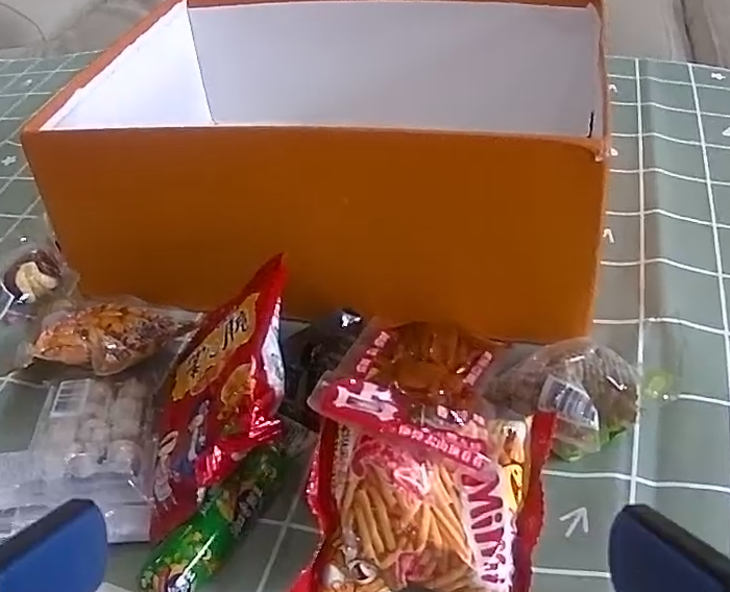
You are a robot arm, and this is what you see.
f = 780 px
Using depth, how far is the spot at [132, 65] from the spot at [392, 533]? Report lengths in inches.
Answer:
About 14.0 in
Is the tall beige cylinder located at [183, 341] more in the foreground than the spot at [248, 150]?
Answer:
Tall beige cylinder not found
Nearer to camera: the spot at [196, 342], or the spot at [690, 240]?
Answer:
The spot at [196, 342]
Camera-to-red stick-snack bag located at [426, 509] range? Report lengths in inches.
Answer:
About 10.5 in
